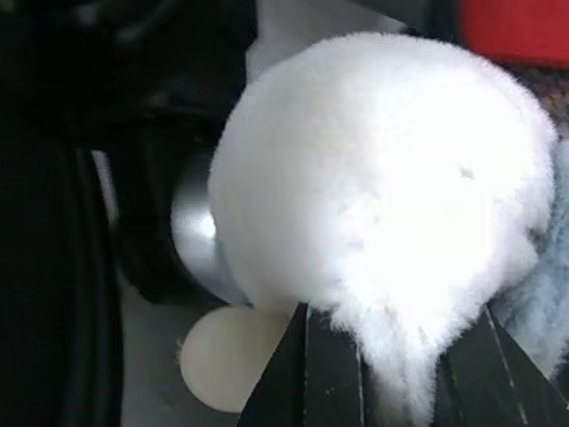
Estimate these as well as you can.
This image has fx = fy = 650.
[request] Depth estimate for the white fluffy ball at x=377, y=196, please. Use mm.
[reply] 77 mm
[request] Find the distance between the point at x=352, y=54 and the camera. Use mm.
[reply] 91 mm
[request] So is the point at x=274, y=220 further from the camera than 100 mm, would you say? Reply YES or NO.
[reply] NO
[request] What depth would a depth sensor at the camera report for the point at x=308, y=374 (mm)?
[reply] 71 mm
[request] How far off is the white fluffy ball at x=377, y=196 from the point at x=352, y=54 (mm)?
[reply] 25 mm
